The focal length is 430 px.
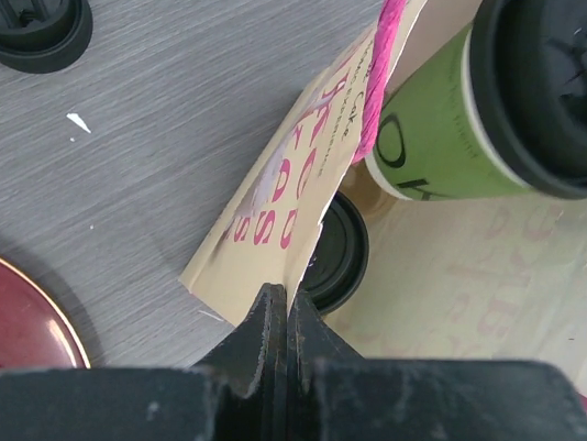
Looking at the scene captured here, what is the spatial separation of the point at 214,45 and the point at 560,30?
30.5cm

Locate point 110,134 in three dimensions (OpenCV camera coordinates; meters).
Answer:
(-0.153, -0.071, 0.362)

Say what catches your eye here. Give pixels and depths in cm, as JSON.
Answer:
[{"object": "woodgrain bench", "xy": [162, 136], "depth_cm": 37.3}]

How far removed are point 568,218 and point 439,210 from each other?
104mm

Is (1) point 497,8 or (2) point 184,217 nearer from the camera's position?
(1) point 497,8

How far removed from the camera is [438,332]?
24.0cm

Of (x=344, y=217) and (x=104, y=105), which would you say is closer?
(x=344, y=217)

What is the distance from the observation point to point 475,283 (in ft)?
0.782

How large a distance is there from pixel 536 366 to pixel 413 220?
0.985ft

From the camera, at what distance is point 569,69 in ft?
0.469

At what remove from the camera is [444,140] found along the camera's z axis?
0.559ft

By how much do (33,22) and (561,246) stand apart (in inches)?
14.60

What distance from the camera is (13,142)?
34.3 cm

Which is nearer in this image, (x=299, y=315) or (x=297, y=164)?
(x=299, y=315)

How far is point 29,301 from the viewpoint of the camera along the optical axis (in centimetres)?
33.3

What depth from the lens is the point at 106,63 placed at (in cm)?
36.2

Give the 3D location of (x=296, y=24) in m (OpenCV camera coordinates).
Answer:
(0.003, -0.181, 0.406)

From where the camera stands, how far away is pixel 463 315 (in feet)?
0.763
